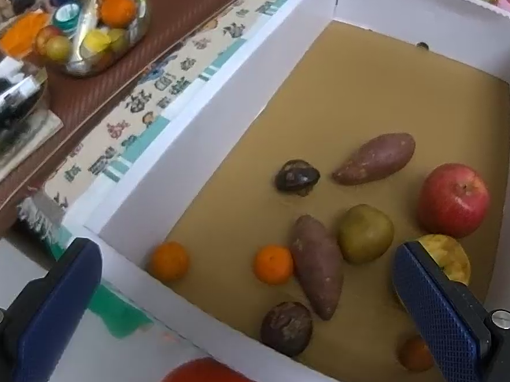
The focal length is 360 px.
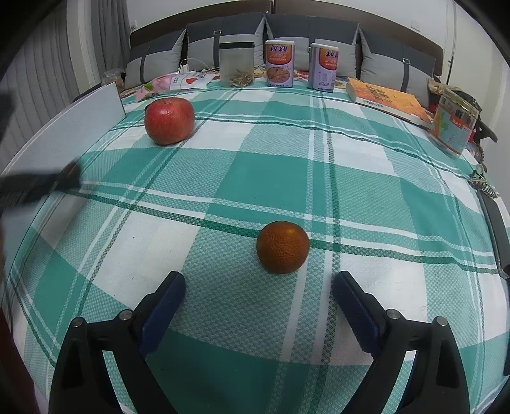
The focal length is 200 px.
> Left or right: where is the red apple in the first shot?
right
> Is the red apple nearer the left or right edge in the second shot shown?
left
